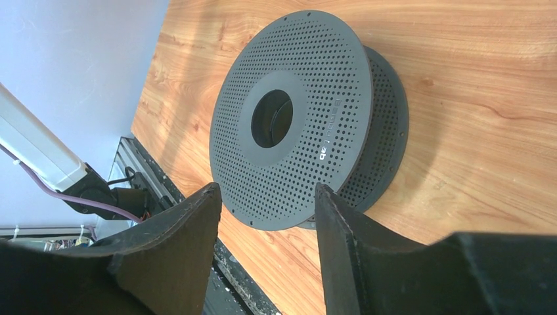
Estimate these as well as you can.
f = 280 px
The spot at (x=311, y=138) appears at a camera distance of twenty-two centimetres.
The spot at (x=115, y=243) has a depth from the camera of seven centimetres.
In camera coordinates, the spot at (x=356, y=283) has a depth of six centimetres.
